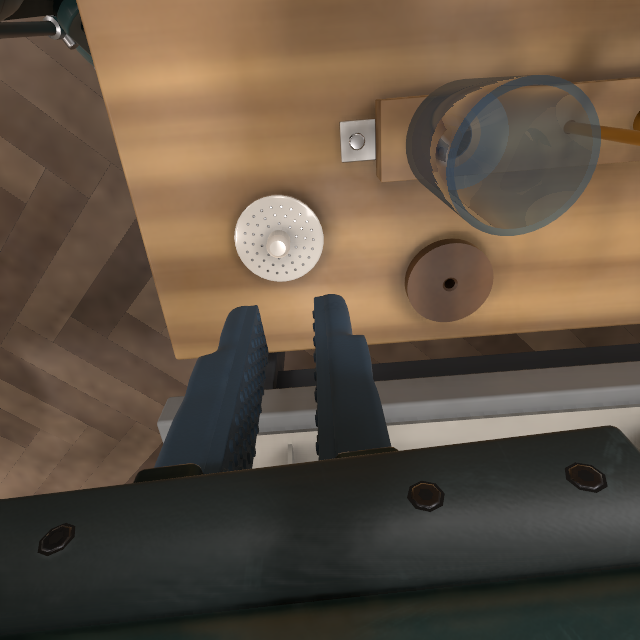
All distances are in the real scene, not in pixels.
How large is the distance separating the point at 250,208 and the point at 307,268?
54mm

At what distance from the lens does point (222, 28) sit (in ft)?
0.785

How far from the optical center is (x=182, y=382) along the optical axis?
4.025 ft

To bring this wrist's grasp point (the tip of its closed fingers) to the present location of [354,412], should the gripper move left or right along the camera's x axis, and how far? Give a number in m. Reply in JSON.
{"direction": "right", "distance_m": 0.018}

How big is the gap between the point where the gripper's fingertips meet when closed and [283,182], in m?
0.156

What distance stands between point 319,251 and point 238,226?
0.182 ft

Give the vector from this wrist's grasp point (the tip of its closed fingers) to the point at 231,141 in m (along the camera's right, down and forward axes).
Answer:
(-0.044, -0.111, 0.114)

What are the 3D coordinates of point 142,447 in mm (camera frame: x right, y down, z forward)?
(-547, 393, 1338)

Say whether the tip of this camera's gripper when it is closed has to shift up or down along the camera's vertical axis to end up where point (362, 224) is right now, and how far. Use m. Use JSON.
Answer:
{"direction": "up", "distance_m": 0.066}

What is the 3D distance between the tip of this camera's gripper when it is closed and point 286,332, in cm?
18.0

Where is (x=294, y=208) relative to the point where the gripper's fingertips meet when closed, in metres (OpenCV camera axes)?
(-0.006, -0.073, 0.125)

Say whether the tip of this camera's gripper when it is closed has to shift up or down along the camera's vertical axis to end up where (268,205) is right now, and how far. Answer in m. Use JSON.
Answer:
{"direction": "up", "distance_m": 0.075}

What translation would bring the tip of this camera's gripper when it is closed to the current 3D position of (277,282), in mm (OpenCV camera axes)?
(-20, -29, 159)

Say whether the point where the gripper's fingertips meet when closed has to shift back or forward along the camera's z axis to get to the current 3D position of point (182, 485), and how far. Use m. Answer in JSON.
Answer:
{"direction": "back", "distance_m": 0.088}

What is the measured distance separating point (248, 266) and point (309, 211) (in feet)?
0.183

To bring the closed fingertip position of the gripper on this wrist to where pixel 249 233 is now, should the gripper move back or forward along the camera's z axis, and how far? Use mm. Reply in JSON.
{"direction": "forward", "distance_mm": 132}

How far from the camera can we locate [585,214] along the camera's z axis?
0.964ft

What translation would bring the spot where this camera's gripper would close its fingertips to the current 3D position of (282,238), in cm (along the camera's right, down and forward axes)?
(-1.3, -5.3, 12.0)

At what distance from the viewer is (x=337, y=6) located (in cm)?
23.6

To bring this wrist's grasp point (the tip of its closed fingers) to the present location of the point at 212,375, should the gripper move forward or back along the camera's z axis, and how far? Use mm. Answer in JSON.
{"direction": "back", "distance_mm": 41}
